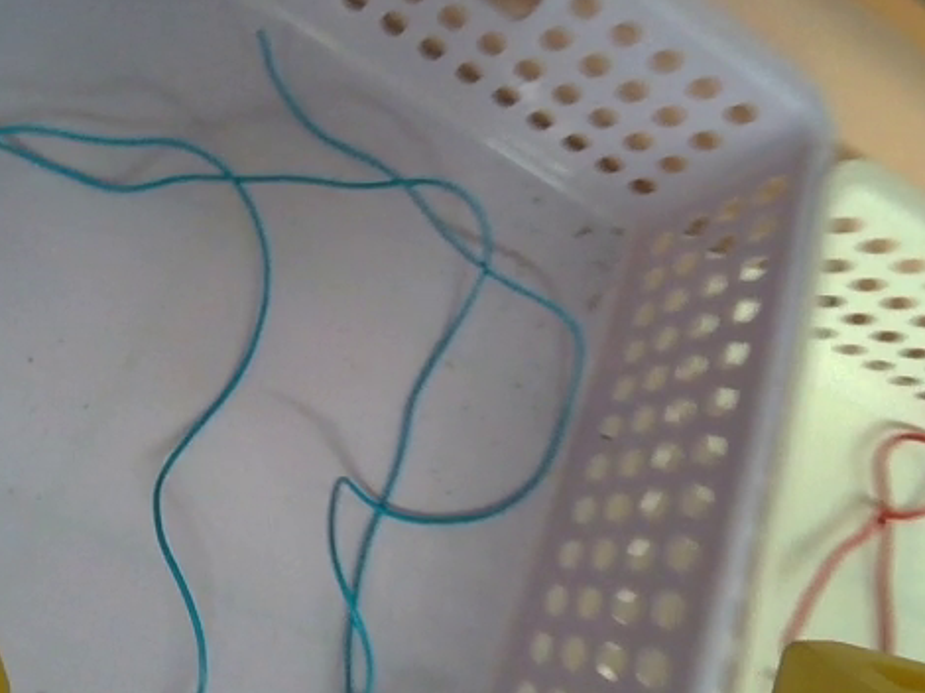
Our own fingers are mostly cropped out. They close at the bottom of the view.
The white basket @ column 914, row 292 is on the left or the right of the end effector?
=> right
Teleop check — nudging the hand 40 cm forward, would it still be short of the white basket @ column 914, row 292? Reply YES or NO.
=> NO
